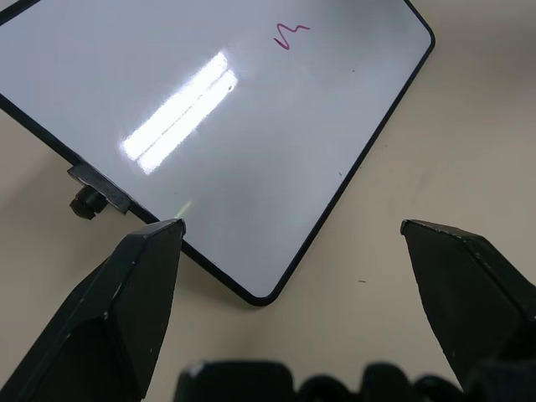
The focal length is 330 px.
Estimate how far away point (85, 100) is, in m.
0.144
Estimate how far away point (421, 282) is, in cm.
9.2
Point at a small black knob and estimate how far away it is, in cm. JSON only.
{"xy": [84, 203], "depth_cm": 13.2}
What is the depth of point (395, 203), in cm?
20.1
